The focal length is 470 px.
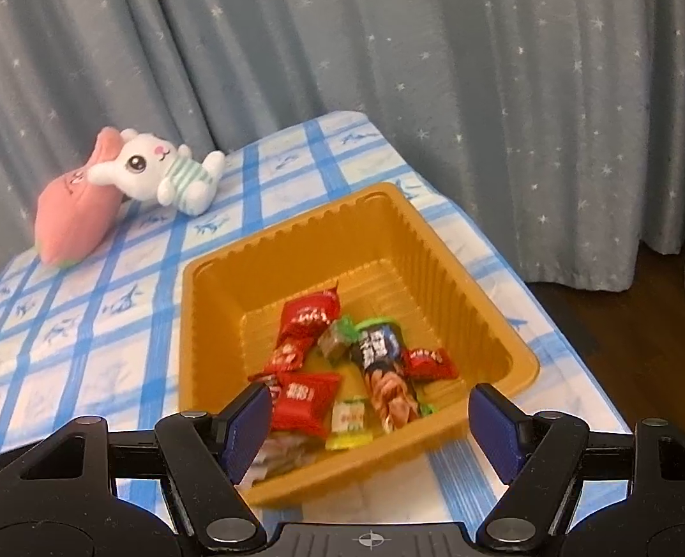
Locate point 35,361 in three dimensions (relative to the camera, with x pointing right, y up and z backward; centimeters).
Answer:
(-39.0, -10.4, -51.1)

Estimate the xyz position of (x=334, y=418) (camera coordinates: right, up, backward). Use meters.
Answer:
(-0.006, -0.094, -0.314)

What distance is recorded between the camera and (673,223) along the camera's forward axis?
3.822 ft

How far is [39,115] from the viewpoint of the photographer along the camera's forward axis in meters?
0.768

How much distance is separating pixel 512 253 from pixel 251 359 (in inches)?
39.90

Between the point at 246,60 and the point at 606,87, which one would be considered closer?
the point at 246,60

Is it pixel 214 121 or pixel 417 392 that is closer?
pixel 417 392

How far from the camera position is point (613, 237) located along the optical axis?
1125 mm

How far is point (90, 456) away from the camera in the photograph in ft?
0.235

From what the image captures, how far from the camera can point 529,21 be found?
86.7 centimetres

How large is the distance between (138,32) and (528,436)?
873mm

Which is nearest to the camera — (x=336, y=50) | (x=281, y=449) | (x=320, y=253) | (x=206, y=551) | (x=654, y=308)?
(x=206, y=551)

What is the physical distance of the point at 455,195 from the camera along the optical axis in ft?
3.352

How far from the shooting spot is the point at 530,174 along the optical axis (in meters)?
1.113

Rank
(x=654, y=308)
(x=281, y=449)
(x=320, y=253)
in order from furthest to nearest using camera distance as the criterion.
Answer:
(x=654, y=308)
(x=320, y=253)
(x=281, y=449)

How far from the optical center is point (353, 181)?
0.590 metres

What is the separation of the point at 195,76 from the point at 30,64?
346mm

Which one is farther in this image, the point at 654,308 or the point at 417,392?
the point at 654,308

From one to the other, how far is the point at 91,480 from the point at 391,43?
2.981 ft

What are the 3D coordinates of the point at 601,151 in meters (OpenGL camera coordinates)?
(0.614, 0.305, -0.997)

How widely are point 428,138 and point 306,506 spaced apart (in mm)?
819

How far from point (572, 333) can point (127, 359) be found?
1.121m

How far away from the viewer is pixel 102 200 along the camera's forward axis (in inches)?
25.72
